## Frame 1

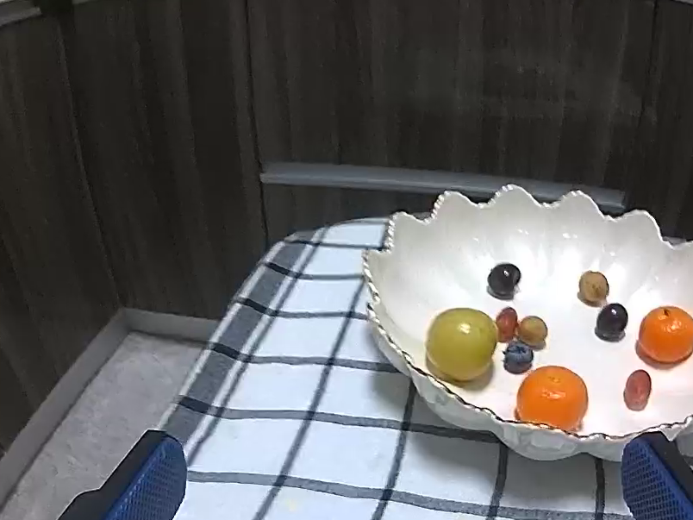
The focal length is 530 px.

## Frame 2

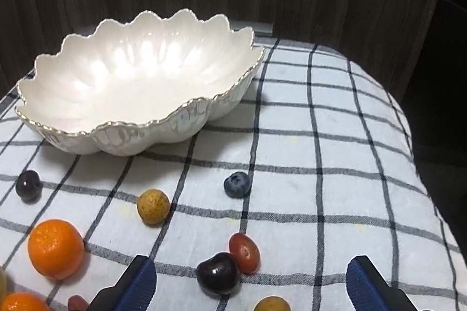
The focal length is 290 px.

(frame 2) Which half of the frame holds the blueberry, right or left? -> Left
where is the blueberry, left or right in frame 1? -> Right
